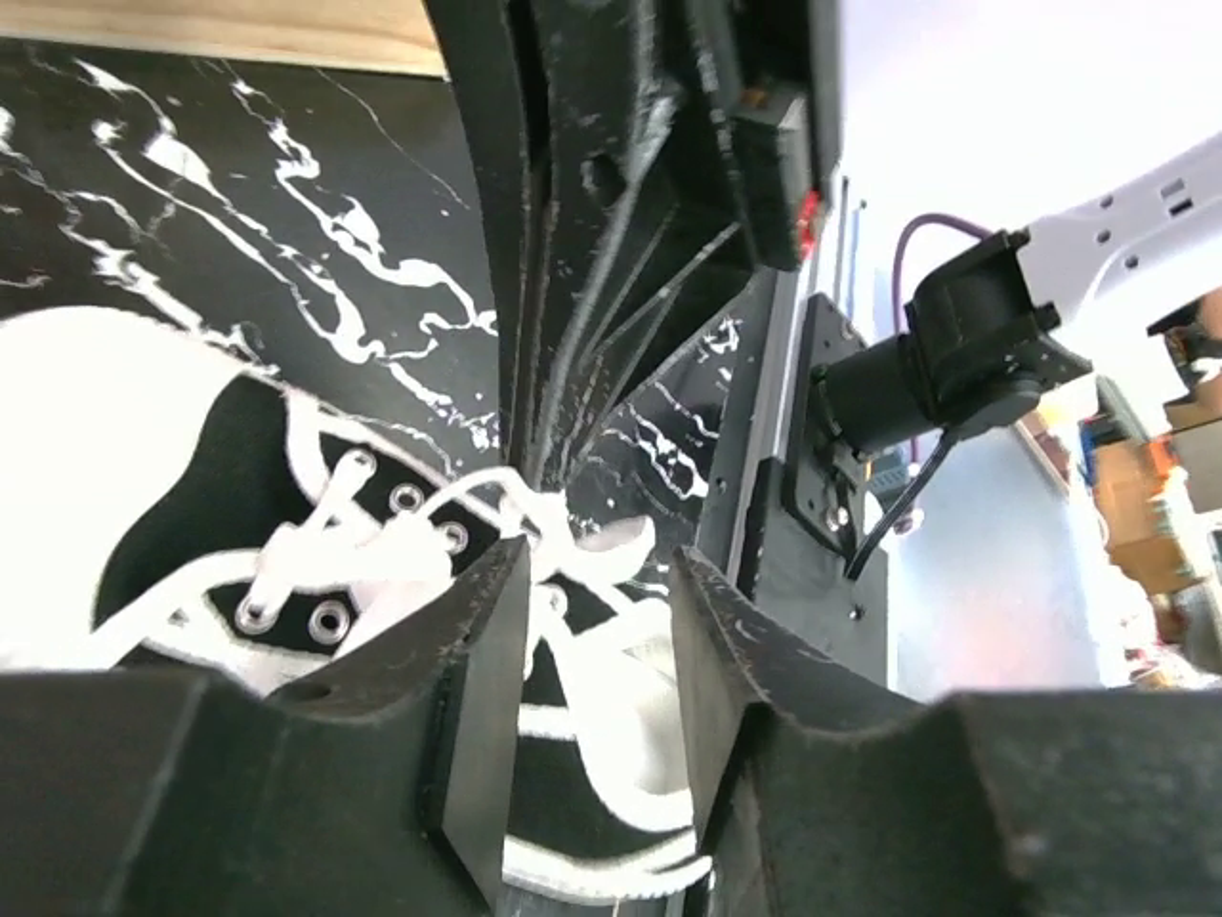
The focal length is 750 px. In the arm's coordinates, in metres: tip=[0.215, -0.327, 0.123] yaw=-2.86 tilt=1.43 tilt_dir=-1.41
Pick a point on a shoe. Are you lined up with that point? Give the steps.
Shoe: pixel (201, 516)
Spot straight below the gripper: (356, 667)
Gap right in the image ≈ -0.060 m
Gap up in the image ≈ 0.015 m
Image right, in the arm's axes = (cos(yaw), sin(yaw)) = (cos(-2.86), sin(-2.86)) = (-0.961, -0.278)
Image up, in the arm's axes = (-sin(yaw), cos(yaw)) = (0.278, -0.961)
Move = gap right × image right + gap up × image up = -0.060 × (-0.961, -0.278) + 0.015 × (0.278, -0.961) = (0.062, 0.002) m
Target = tip + move = (0.215, -0.327) + (0.062, 0.002) = (0.277, -0.325) m
Distance to move = √(0.062² + 0.002²) = 0.062 m
Lined up (within 0.02 m)? 0.062 ≥ 0.02, so no
